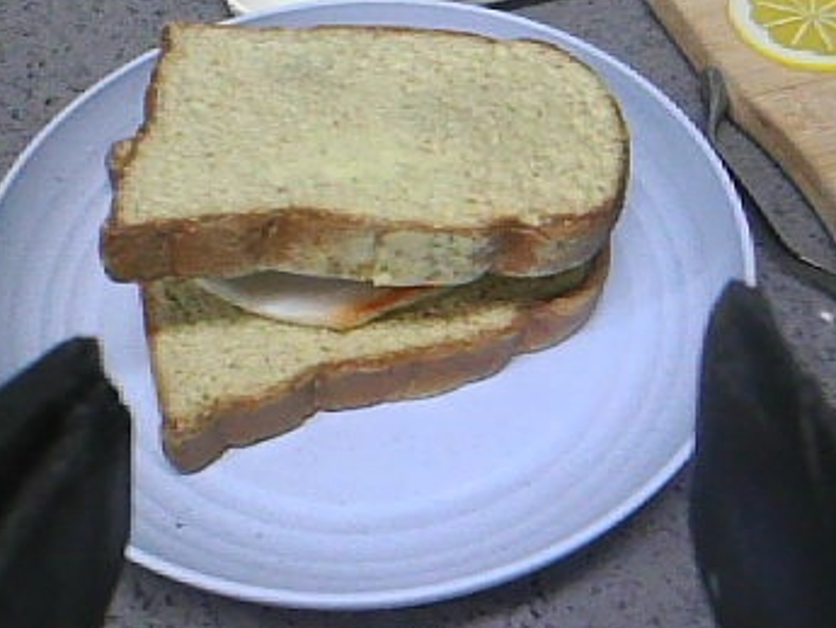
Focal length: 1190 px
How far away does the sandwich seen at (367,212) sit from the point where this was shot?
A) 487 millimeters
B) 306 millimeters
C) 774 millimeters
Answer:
B
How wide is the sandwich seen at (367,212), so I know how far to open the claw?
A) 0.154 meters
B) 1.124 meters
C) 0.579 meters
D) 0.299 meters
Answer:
A
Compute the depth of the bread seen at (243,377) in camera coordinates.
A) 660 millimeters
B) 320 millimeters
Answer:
B
